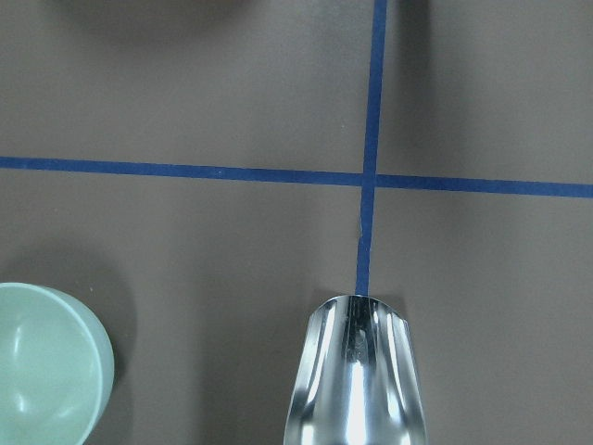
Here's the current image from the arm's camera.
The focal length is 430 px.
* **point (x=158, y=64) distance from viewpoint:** 35.5 centimeters.
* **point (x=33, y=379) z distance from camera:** 34.7 centimeters.
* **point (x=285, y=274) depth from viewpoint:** 34.0 centimeters.
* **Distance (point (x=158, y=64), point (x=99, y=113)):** 6.5 centimeters.
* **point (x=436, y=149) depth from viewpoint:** 33.0 centimeters.
